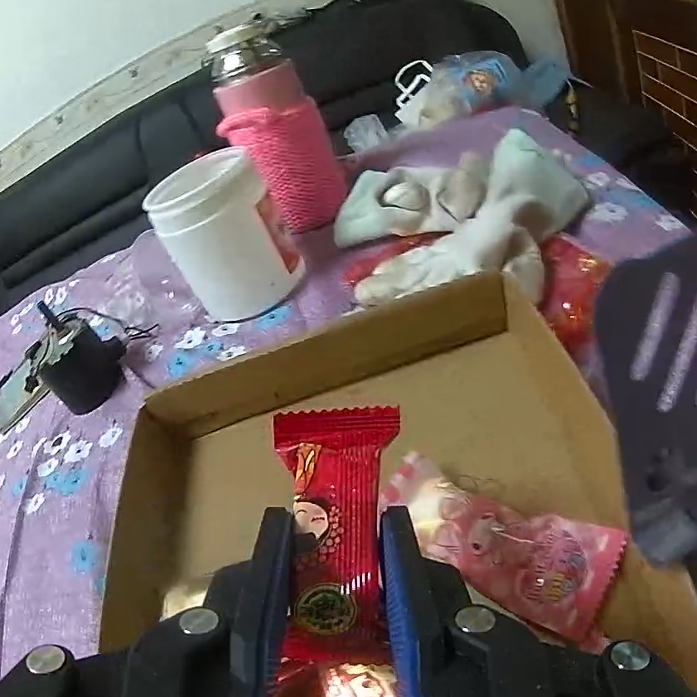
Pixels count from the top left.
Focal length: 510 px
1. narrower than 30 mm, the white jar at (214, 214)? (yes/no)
no
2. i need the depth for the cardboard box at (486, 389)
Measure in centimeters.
roughly 23.6 cm
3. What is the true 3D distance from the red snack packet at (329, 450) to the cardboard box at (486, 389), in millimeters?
roughly 131 mm
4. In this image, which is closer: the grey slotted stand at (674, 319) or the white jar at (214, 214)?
the grey slotted stand
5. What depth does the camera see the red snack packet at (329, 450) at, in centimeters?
roughly 12.8 cm
